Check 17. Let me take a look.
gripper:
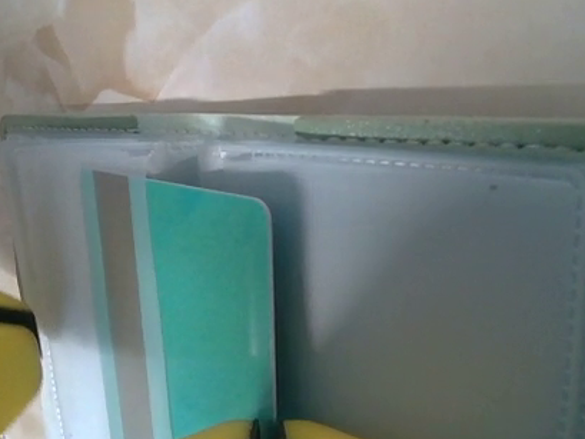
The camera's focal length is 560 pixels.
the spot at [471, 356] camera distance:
7.2cm.
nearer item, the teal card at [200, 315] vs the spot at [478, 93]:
The spot at [478, 93].
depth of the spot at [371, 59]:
8.1cm.
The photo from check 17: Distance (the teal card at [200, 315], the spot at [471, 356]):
4.8cm.
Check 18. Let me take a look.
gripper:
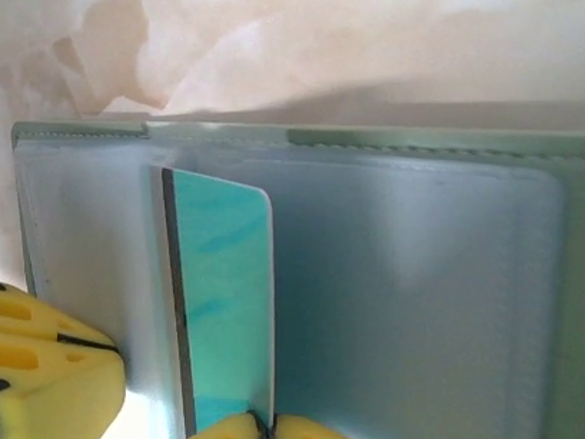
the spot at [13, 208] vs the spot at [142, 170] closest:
The spot at [142, 170].
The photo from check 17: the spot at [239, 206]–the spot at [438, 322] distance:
3.4cm.
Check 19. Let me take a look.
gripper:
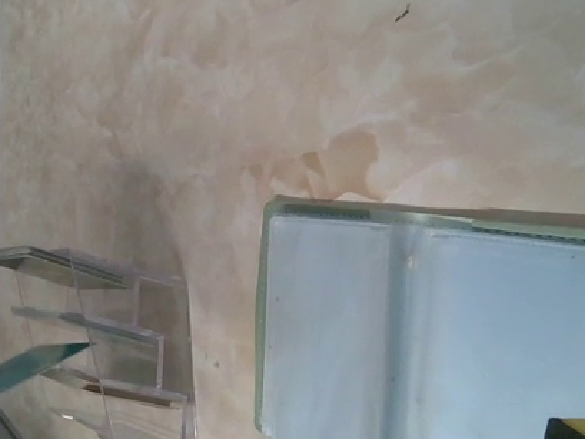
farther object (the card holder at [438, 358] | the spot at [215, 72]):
The spot at [215, 72].
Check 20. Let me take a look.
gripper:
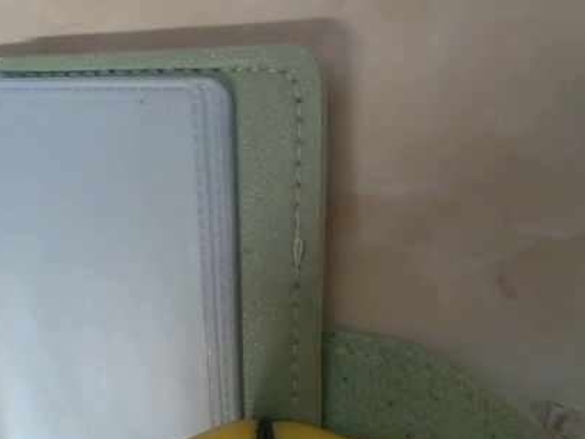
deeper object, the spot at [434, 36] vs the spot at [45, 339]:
The spot at [45, 339].
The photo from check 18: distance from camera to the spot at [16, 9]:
15.5cm.
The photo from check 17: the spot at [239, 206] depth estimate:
8.8cm.
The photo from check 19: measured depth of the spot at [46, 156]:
47.9cm.
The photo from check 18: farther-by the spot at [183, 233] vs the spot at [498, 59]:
3.6cm.
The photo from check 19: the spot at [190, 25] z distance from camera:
30.0cm.
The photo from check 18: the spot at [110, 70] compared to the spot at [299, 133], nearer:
The spot at [299, 133].
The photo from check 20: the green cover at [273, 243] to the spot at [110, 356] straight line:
3.8cm.
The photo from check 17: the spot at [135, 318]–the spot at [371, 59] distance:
7.0cm.
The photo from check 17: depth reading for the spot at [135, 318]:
11.5cm.
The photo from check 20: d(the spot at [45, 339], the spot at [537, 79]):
9.0cm.
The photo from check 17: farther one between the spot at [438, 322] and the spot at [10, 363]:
The spot at [10, 363].
